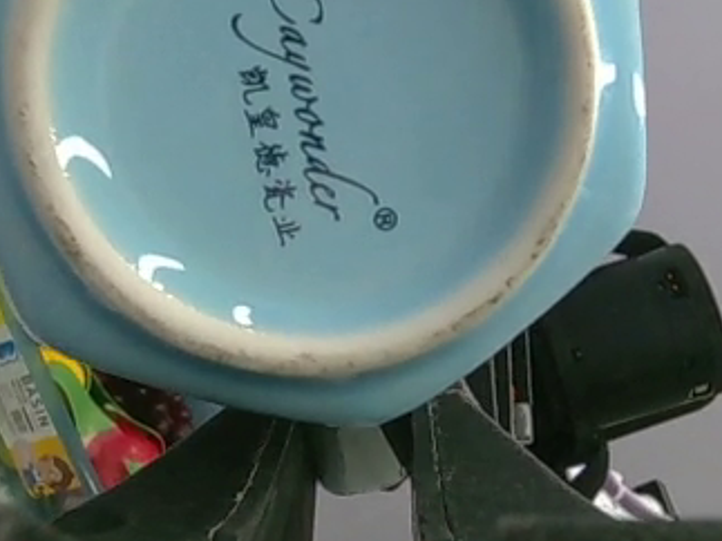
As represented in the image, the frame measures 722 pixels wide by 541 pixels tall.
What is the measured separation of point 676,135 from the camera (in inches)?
29.56

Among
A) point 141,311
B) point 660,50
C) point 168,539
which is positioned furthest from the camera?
point 660,50

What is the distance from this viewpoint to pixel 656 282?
0.30 meters

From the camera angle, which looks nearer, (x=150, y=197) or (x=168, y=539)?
(x=168, y=539)

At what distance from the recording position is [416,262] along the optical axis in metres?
0.10

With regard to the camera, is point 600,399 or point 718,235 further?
point 718,235

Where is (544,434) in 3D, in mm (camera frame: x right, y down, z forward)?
(69, 62, 329)

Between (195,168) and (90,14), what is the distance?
0.02 metres

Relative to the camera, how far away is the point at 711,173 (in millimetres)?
752

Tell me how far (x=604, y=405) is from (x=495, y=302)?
0.23 metres

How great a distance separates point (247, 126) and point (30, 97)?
0.071 ft

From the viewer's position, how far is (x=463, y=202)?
0.317 feet

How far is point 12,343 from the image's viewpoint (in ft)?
2.00

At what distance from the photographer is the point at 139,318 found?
0.09 meters

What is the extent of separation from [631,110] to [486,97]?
0.053ft

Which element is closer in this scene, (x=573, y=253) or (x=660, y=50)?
(x=573, y=253)

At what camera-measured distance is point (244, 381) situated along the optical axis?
9.7 cm

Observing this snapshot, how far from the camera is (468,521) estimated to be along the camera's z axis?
2.88 inches

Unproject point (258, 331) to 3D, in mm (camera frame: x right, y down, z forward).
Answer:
(-11, 6, 93)

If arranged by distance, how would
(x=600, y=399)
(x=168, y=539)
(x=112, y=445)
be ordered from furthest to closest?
1. (x=112, y=445)
2. (x=600, y=399)
3. (x=168, y=539)

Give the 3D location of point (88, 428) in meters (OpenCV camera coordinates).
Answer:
(-0.201, 0.116, 0.661)

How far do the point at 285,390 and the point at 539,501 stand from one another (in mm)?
31

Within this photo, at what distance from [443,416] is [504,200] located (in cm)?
2.7
